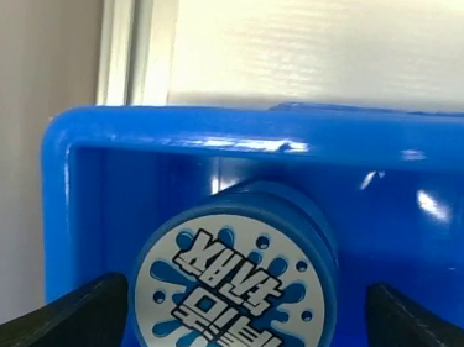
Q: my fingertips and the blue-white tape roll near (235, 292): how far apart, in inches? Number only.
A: 0.3
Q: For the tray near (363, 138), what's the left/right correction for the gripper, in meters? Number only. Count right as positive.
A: +0.031
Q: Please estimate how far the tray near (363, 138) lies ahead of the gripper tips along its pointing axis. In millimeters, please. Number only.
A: 14
